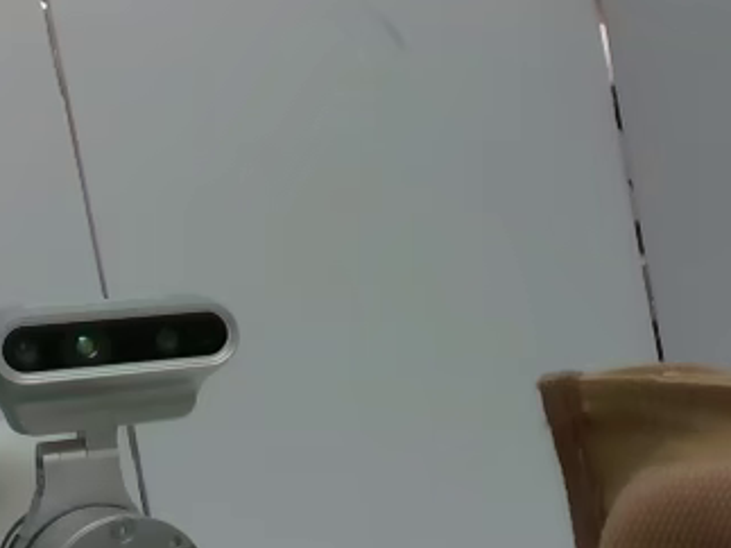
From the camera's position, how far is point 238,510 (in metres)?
0.950

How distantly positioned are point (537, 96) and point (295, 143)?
0.653 ft

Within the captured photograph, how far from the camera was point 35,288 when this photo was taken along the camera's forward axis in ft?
2.963

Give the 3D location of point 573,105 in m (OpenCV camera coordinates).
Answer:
(0.159, -0.129, 1.058)

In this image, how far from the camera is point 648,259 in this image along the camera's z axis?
1.075m

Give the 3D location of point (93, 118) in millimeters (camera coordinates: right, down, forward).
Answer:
(-182, -104, 920)

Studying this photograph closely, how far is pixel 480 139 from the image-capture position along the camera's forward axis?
102.8 centimetres

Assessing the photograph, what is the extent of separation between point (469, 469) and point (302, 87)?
0.307 metres

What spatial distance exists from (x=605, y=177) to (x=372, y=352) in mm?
236

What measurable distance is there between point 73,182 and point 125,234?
4.8 centimetres

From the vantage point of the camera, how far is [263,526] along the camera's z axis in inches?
37.62

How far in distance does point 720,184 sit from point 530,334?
6.96 inches

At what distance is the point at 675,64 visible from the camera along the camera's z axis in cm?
100.2

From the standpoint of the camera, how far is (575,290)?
3.461 ft

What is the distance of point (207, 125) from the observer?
94.9 centimetres

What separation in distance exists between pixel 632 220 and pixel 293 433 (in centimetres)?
32.1

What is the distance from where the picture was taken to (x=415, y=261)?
1005mm

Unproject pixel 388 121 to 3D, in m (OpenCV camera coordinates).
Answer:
(0.016, -0.111, 1.000)
